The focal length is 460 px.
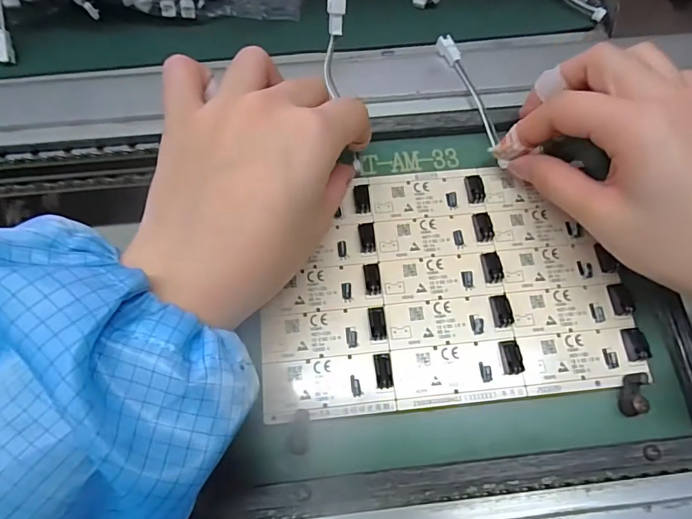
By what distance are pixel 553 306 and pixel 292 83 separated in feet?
0.573

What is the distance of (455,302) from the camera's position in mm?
242

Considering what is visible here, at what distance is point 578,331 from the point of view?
9.30 inches

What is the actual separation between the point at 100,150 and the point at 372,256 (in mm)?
180

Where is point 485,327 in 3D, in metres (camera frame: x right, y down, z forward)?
(0.073, 0.035, 0.237)

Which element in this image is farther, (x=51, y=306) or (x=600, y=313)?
(x=600, y=313)

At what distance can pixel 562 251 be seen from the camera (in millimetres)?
252

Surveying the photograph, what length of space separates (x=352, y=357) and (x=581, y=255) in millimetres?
140

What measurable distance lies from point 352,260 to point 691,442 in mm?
184

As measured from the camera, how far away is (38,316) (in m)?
0.127

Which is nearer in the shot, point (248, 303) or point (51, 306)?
point (51, 306)

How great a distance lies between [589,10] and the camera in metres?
0.302

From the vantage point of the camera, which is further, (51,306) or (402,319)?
(402,319)

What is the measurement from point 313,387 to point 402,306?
62mm

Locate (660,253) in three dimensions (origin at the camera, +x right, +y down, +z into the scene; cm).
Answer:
(13.7, -0.3, 19.4)

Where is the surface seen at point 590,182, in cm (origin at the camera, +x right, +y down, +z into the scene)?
(11.5, -3.6, 21.1)

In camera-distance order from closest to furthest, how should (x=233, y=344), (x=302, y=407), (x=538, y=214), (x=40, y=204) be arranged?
(x=233, y=344), (x=302, y=407), (x=538, y=214), (x=40, y=204)

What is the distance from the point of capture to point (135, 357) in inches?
5.55

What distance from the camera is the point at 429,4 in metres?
0.311

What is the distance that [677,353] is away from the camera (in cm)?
22.7

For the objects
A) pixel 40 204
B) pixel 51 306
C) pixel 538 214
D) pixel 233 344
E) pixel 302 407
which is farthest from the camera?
pixel 40 204

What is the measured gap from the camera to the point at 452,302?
0.795ft

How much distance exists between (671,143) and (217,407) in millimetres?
198
